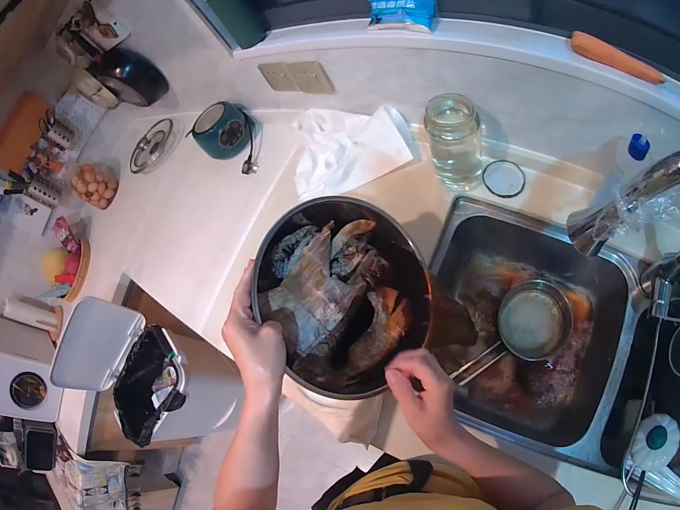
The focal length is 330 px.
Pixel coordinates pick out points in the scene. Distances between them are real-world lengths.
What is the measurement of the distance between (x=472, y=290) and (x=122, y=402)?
3.931 feet

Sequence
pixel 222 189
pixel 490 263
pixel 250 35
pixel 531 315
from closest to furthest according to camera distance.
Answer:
pixel 250 35 → pixel 531 315 → pixel 490 263 → pixel 222 189

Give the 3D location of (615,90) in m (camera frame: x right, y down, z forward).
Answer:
(0.406, -0.257, 0.311)

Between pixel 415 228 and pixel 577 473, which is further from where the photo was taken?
pixel 415 228

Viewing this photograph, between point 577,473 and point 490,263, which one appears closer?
point 577,473

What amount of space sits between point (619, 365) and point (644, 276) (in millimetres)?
175

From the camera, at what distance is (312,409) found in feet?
1.789

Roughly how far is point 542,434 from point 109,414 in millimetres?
1463

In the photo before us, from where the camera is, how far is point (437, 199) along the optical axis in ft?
1.988

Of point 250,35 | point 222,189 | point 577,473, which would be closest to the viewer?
point 577,473

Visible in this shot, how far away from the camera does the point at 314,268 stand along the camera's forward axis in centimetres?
40.1

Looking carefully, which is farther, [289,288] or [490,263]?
[490,263]

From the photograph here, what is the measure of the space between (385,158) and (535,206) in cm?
31.1

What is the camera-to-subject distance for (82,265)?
108.9 cm

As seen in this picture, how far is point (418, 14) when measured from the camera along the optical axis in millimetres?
405

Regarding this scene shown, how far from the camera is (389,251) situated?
49.8 cm

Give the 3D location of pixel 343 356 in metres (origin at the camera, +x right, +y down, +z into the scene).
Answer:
(0.005, 0.145, 0.453)

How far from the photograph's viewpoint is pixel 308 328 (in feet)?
1.261

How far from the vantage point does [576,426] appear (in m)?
0.481

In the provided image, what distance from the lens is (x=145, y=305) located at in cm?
92.5

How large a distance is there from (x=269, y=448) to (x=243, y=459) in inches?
1.29

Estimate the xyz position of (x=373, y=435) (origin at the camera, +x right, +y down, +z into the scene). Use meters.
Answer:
(0.055, 0.303, 0.489)

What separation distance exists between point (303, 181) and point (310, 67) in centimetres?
26.0
